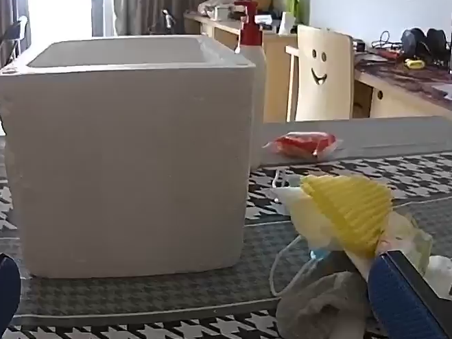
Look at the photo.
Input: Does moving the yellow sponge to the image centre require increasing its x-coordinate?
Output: No.
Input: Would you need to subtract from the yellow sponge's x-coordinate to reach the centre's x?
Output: Yes.
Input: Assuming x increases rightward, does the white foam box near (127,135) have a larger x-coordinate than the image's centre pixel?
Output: No.
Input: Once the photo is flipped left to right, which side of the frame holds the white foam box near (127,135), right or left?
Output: Right.
